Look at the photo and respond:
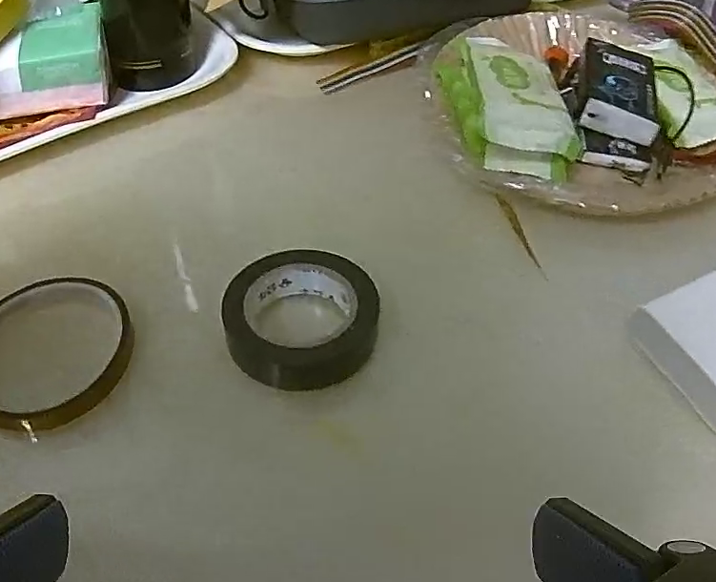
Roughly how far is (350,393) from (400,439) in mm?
32

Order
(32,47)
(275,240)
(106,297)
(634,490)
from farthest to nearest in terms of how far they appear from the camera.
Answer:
(32,47) → (275,240) → (106,297) → (634,490)

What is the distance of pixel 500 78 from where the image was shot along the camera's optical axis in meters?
0.410

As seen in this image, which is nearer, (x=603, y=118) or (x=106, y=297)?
(x=106, y=297)

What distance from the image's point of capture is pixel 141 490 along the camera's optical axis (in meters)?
0.281

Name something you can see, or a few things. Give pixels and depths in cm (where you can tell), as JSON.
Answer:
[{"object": "amber tape ring", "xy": [47, 353]}, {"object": "black tape roll", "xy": [301, 320], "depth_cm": 34.8}]

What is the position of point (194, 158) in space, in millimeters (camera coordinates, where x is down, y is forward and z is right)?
(-85, 442, -103)

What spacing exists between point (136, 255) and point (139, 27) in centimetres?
18.7

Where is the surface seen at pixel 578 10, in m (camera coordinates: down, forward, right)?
(-0.261, 0.606, 0.206)

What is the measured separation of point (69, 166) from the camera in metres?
0.437

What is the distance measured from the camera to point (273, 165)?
437 mm

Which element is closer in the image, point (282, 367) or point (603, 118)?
point (282, 367)

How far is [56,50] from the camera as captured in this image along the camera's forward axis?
432 mm

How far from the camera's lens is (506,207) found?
41.0 centimetres

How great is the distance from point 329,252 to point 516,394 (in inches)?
4.49

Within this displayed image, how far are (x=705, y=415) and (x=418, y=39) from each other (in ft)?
1.171

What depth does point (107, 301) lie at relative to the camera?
354 mm

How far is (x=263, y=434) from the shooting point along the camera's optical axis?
0.303 metres
